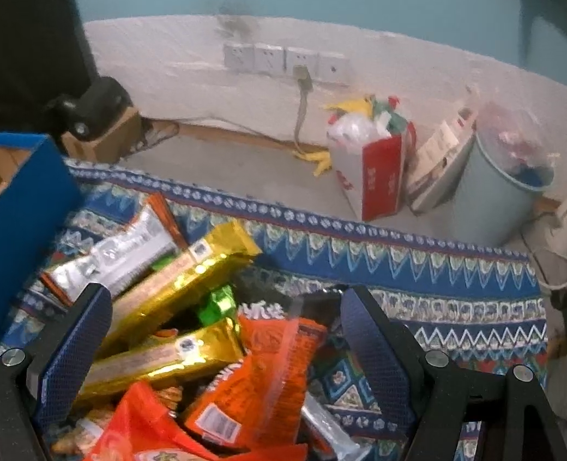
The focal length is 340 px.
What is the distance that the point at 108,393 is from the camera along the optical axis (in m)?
0.235

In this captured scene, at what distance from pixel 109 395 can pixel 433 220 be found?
0.860 metres

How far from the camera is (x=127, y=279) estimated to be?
0.301 m

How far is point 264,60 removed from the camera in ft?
2.641

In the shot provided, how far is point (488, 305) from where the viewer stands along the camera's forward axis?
1.083ft

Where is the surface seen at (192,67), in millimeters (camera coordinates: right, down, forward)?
(-253, -472, 871)

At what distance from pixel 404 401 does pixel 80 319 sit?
0.090m

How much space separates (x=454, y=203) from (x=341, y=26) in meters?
0.539

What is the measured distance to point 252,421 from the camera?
7.96 inches

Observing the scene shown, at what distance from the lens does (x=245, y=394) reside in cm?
21.5

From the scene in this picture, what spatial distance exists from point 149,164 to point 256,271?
0.771 metres

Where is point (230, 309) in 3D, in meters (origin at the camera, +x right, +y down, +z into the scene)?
(-0.046, 0.071, 0.294)

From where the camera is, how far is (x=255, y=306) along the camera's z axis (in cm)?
24.8

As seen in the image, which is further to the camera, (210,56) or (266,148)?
(266,148)

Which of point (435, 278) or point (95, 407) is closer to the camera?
point (95, 407)

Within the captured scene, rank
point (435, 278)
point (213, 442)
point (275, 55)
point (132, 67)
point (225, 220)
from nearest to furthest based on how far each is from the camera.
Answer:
point (213, 442) < point (435, 278) < point (225, 220) < point (275, 55) < point (132, 67)

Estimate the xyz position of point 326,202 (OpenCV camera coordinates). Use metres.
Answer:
(0.118, -0.075, 0.910)

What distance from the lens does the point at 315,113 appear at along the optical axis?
35.44 inches

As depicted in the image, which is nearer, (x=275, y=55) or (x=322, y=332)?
(x=322, y=332)

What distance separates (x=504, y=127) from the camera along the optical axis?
1.939 ft

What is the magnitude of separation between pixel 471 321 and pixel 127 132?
1063 mm

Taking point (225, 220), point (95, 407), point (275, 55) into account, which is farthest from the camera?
point (275, 55)

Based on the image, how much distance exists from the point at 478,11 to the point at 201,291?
0.792m
